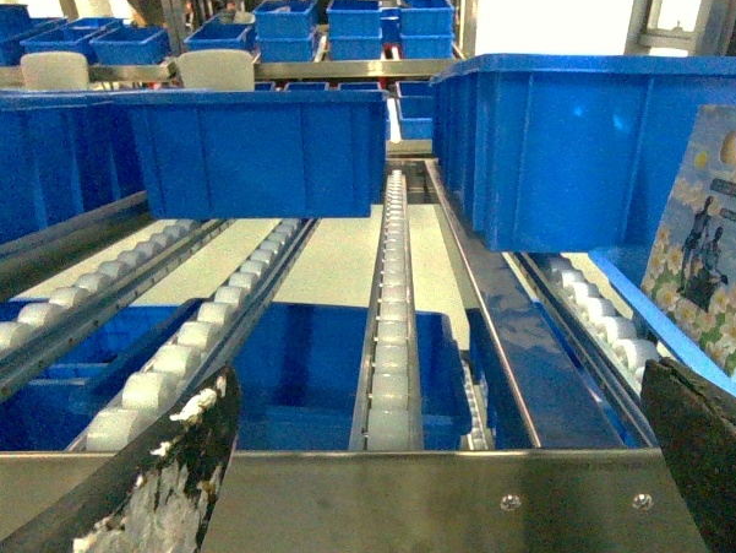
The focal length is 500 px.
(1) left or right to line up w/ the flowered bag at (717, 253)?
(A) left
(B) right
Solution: (B) right
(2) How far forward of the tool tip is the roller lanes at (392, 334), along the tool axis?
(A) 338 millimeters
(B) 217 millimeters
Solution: (B) 217 millimeters
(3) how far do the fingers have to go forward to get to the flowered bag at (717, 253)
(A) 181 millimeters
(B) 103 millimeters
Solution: (A) 181 millimeters
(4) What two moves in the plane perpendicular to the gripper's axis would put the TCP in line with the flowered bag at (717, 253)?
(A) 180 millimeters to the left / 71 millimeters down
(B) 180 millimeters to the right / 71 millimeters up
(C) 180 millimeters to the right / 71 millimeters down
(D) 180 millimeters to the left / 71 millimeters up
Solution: (C) 180 millimeters to the right / 71 millimeters down
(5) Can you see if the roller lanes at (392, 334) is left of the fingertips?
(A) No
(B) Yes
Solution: (B) Yes
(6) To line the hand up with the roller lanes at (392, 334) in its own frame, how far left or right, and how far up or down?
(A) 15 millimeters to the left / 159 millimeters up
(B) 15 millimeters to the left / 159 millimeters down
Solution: (B) 15 millimeters to the left / 159 millimeters down
